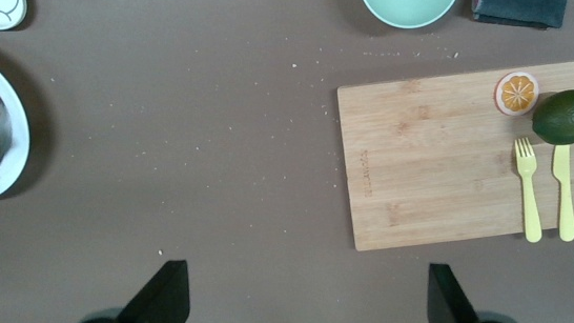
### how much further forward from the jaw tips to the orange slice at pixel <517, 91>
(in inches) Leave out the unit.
14.5

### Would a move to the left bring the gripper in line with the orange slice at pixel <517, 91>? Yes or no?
no

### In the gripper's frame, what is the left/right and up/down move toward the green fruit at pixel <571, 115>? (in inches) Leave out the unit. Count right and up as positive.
11.4, 1.3

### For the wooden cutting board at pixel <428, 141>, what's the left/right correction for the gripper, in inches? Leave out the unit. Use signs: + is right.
5.3

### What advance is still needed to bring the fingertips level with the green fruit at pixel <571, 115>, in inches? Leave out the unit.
12.6

